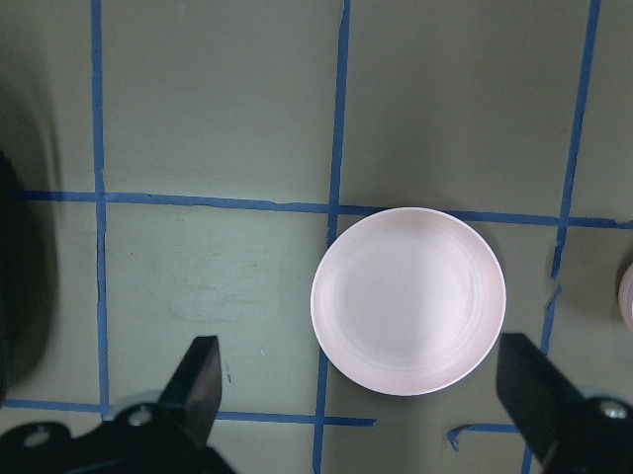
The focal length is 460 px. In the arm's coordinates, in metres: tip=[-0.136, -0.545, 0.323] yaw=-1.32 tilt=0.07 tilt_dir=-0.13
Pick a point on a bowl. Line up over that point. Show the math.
Bowl: pixel (407, 299)
Where the gripper would land: (334, 229)
Gap right in the image ≈ 0.077 m
Gap up in the image ≈ -0.077 m
Image right, in the arm's axes = (cos(yaw), sin(yaw)) = (cos(-1.32), sin(-1.32)) = (0.248, -0.969)
Image up, in the arm's axes = (-sin(yaw), cos(yaw)) = (0.969, 0.248)
Move = gap right × image right + gap up × image up = 0.077 × (0.248, -0.969) + (-0.077) × (0.969, 0.248) = (-0.056, -0.094) m
Goal = tip + move = (-0.136, -0.545) + (-0.056, -0.094) = (-0.192, -0.639) m
Length of the move = √((-0.056)² + (-0.094)²) = 0.109 m
Lined up already (within 0.02 m)? 0.109 ≥ 0.02, so no
